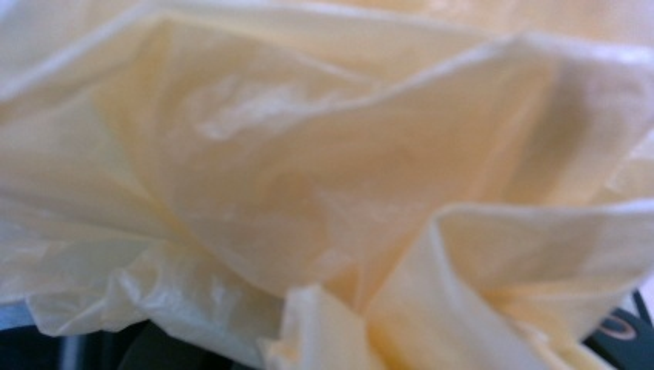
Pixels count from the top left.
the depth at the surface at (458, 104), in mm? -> 195 mm
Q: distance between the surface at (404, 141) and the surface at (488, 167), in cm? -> 5.1 cm
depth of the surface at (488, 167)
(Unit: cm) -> 19.4 cm
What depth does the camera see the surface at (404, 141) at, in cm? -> 19.2 cm
